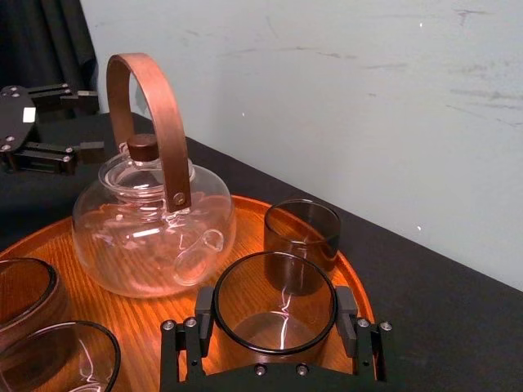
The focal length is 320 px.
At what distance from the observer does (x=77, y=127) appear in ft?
2.26

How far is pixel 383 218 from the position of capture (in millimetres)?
392

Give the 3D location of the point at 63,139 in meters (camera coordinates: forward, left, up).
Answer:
(0.618, 0.386, 0.118)

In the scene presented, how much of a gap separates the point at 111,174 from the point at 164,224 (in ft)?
0.23

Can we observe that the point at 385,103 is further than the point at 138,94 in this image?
No

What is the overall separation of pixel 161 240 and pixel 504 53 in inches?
12.21

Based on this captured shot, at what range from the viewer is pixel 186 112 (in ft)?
2.04

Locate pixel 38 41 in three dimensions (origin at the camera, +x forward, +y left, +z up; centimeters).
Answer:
(79.1, 55.6, 39.7)

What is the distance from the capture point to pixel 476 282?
0.31 m

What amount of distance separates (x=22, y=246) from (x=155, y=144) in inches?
7.15

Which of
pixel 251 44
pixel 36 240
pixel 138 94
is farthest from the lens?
pixel 138 94

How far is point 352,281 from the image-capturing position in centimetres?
28.4

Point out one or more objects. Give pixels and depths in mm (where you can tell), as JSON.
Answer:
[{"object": "tray", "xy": [139, 325], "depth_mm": 252}, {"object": "smoky glass", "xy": [275, 337]}]

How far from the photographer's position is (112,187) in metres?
0.26

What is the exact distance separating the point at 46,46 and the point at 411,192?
0.92m

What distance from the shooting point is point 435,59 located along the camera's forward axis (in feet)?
0.96

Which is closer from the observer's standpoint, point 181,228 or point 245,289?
point 245,289

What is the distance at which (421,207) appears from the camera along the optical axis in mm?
352
